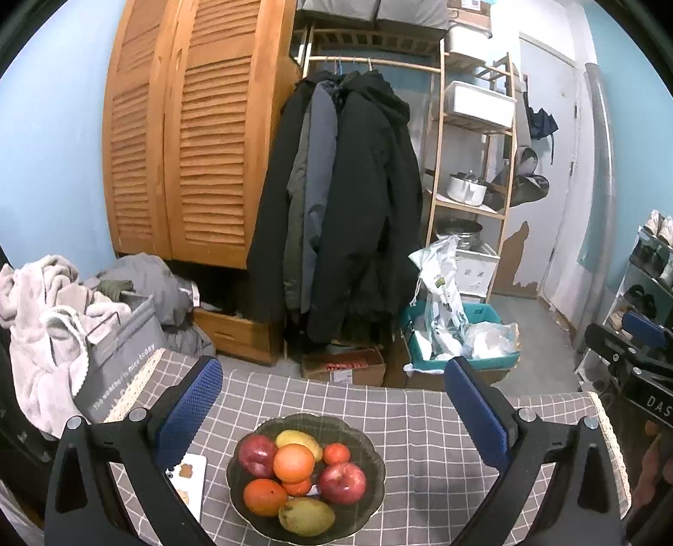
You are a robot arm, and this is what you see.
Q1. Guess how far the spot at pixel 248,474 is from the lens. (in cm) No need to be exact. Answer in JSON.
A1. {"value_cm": 31}

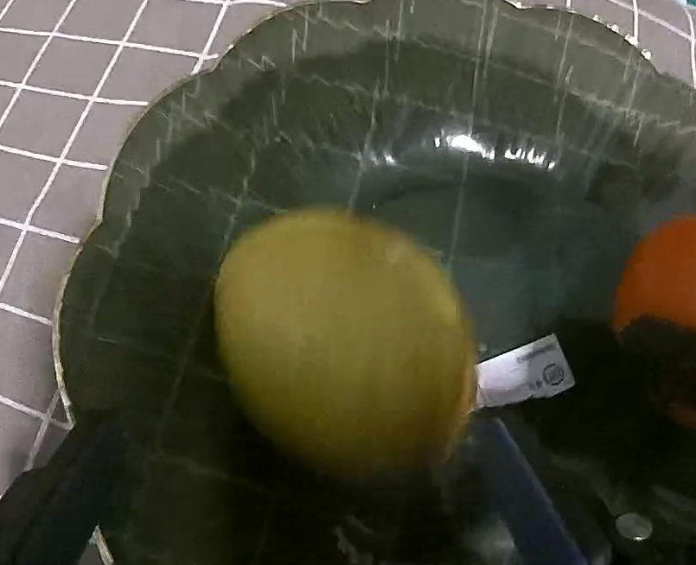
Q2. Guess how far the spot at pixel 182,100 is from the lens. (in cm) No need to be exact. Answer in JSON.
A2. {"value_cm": 16}

